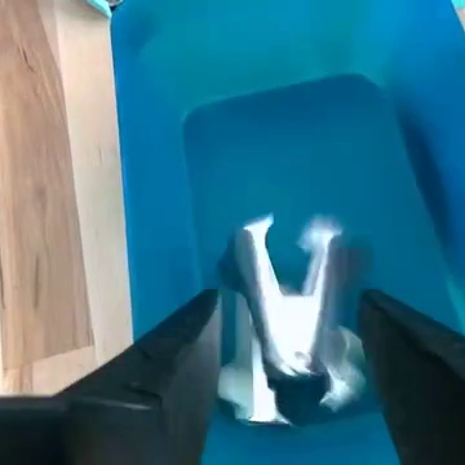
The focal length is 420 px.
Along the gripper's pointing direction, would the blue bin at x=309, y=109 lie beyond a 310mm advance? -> no
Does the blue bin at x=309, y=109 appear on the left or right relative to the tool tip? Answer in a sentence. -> For alignment with the blue bin at x=309, y=109, the direction of travel is right.
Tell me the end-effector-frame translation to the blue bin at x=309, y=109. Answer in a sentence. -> Using the gripper's own axes, the move from the fingertips to the blue bin at x=309, y=109 is 16mm right, 40mm up and 131mm forward.
